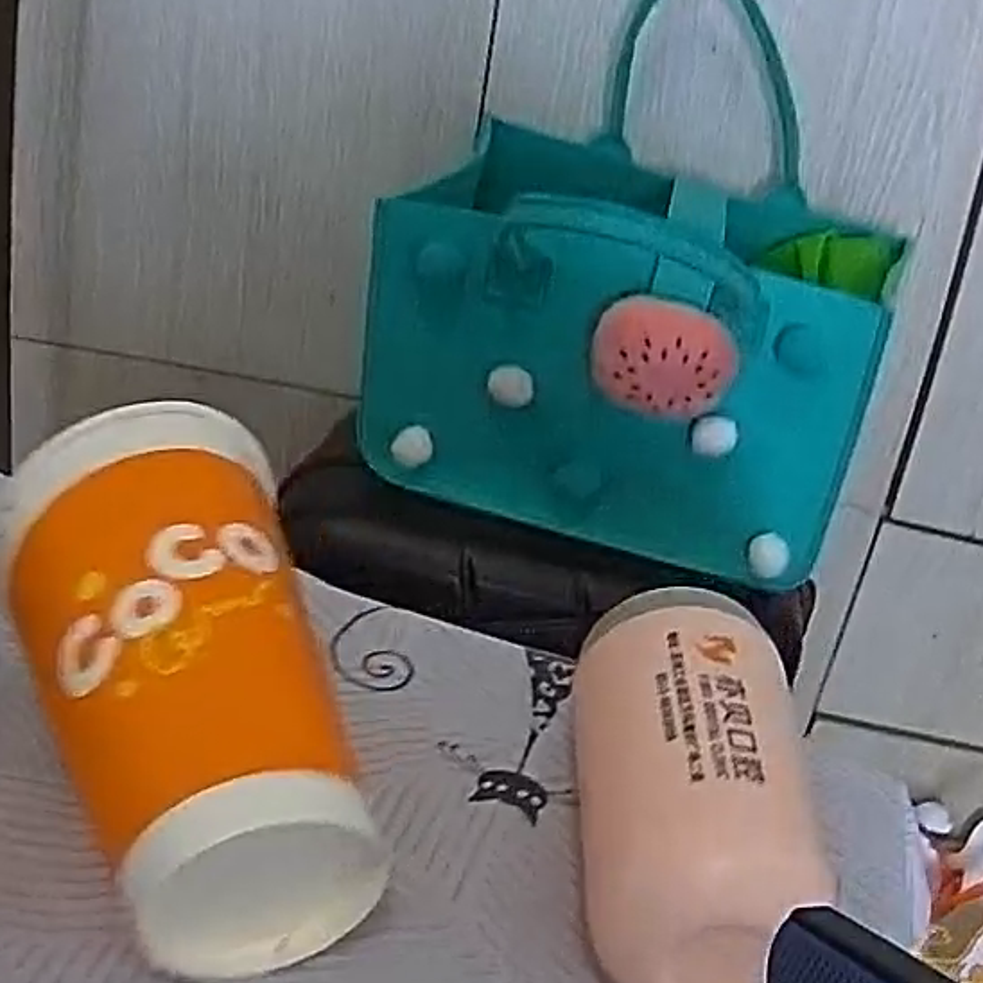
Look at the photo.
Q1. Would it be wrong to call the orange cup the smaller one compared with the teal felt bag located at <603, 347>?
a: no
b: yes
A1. a

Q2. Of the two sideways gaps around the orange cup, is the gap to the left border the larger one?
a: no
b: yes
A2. a

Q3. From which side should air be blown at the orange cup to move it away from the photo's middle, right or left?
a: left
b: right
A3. b

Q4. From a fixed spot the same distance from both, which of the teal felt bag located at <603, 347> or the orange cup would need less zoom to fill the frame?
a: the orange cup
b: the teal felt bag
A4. b

